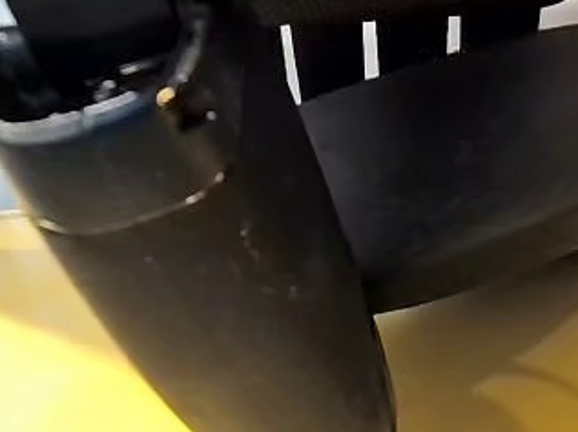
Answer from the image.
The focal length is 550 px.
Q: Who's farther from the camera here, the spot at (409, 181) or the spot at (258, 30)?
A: I'd go with the spot at (409, 181).
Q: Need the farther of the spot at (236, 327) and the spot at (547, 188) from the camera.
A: That would be the spot at (547, 188).
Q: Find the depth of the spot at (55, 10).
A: Somewhere near 0.059 metres.
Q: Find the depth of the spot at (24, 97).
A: I'd say 0.063 metres.
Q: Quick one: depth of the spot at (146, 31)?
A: Depth: 0.060 metres.
